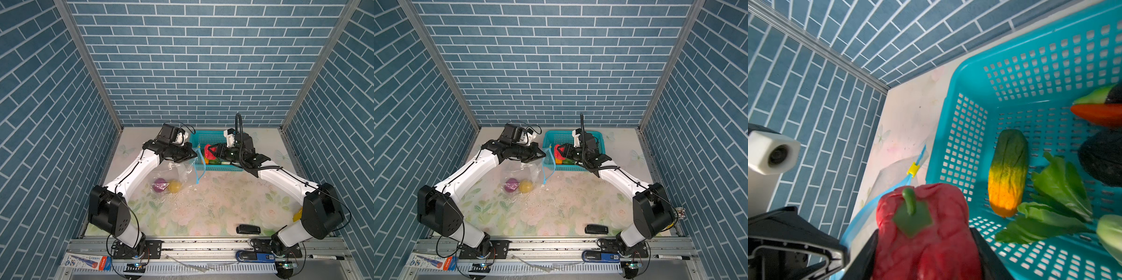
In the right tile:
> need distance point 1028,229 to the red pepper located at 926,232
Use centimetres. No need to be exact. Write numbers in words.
eighteen centimetres
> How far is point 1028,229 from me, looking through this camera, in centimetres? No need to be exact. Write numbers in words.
twenty centimetres
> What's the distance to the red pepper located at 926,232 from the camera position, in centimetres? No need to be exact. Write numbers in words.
seven centimetres
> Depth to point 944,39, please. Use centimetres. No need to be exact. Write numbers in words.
forty-six centimetres
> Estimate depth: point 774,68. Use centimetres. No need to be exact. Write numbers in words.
forty-nine centimetres
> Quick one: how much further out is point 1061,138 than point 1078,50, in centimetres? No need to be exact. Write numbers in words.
four centimetres
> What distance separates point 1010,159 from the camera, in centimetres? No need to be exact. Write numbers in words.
twenty-four centimetres
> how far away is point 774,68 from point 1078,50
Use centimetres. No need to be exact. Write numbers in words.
seventy-six centimetres
